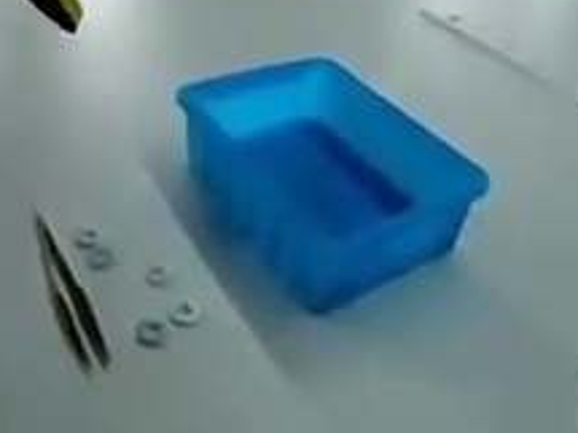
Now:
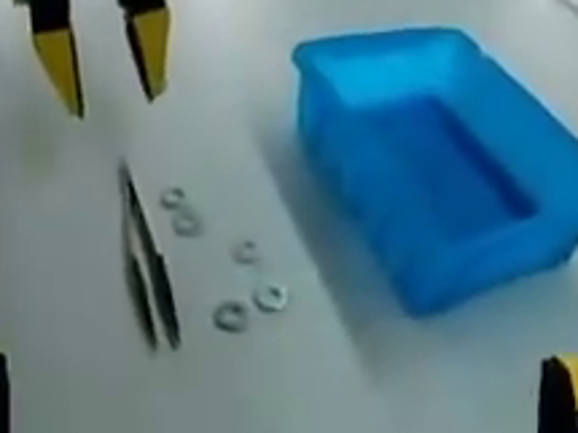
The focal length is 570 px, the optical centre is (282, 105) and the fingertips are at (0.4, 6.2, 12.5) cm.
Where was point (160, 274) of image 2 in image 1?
[83, 305]
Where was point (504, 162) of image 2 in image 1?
[381, 170]
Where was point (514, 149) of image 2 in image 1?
[388, 157]
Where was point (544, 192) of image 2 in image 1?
[418, 190]
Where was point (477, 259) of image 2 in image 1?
[364, 257]
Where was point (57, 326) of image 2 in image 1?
out of view
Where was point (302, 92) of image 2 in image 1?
[189, 131]
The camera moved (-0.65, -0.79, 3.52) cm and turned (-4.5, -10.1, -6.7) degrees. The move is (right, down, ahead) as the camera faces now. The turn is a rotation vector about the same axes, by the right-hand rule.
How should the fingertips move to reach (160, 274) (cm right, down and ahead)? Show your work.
Same point in image 1: (83, 305)
Lens distortion: too large to triangulate
Depth ≈ 25.2 cm
Right of the camera ≈ -5.6 cm
Down from the camera ≈ 7.8 cm
From the fingertips = (right, down, depth) − fingertips = (-5.6, 7.8, 25.2) − (0.4, 6.2, 12.5) = (-6.0, 1.6, 12.7) cm
Would the fingertips close on that exact spot? no
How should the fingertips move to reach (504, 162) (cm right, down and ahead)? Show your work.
Same point in image 1: (381, 170)
Lens distortion: too large to triangulate
Depth ≈ 32.2 cm
Right of the camera ≈ 13.3 cm
Down from the camera ≈ 3.4 cm
From the fingertips = (right, down, depth) − fingertips = (13.3, 3.4, 32.2) − (0.4, 6.2, 12.5) = (12.9, -2.8, 19.7) cm
Would the fingertips close on that exact spot? no
